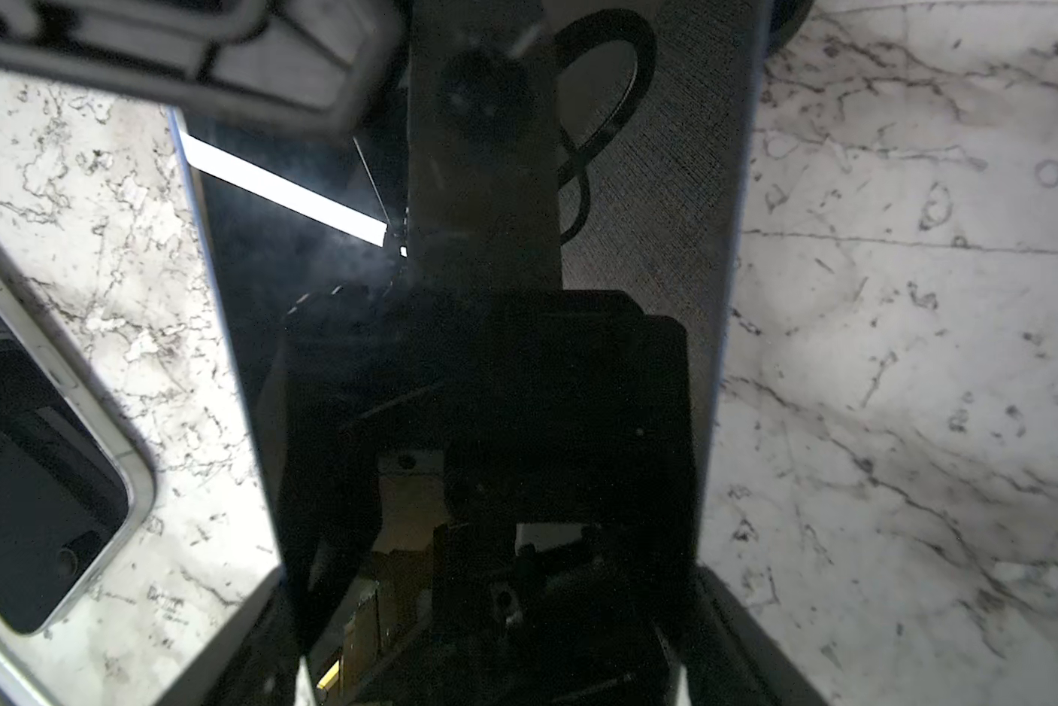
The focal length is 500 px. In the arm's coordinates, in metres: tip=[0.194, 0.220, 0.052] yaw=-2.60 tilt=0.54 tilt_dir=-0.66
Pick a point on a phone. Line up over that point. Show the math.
Phone: pixel (28, 476)
Going straight down, the gripper lands at: (523, 518)
Gap right in the picture ≈ -0.157 m
Gap up in the picture ≈ 0.003 m
Picture right, in the arm's axes = (cos(yaw), sin(yaw)) = (cos(-2.60), sin(-2.60)) = (-0.857, -0.516)
Picture up, in the arm's axes = (-sin(yaw), cos(yaw)) = (0.516, -0.857)
Move = gap right × picture right + gap up × picture up = -0.157 × (-0.857, -0.516) + 0.003 × (0.516, -0.857) = (0.136, 0.078) m
Goal = tip + move = (0.194, 0.220) + (0.136, 0.078) = (0.330, 0.298) m
Distance to move = √(0.136² + 0.078²) = 0.157 m
Lined up before the move (within 0.02 m)? 0.157 ≥ 0.02, so no
